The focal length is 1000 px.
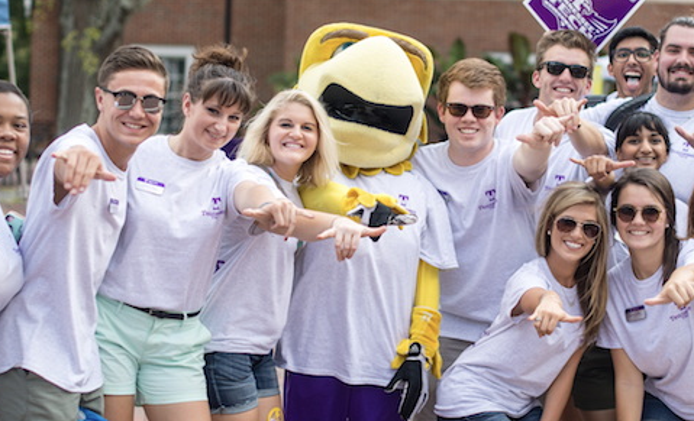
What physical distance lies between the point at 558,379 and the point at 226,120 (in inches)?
60.3

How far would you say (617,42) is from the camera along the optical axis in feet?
17.3

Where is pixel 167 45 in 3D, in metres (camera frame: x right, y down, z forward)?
(-3.70, -3.41, 20.80)

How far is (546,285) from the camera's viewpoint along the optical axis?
362 centimetres

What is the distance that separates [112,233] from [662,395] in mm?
2014

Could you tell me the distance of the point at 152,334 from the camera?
341 cm

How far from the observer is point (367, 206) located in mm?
3609

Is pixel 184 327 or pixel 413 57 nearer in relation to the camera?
pixel 184 327

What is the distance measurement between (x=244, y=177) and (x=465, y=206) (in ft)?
3.33

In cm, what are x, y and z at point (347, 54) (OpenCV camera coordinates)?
(0, -62, 399)

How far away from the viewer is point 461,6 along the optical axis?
19.5 metres

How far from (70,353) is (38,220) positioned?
0.43m

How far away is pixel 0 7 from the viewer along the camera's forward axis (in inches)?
341

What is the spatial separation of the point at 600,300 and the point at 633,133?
762 mm

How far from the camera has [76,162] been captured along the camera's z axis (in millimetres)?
2993

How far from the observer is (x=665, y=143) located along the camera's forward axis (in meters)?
3.98

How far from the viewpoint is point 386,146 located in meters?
3.94

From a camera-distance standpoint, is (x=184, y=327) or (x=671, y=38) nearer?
(x=184, y=327)

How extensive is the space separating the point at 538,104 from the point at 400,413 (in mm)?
1308

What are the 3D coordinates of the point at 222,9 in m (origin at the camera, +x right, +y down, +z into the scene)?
(-2.55, -4.12, 20.59)
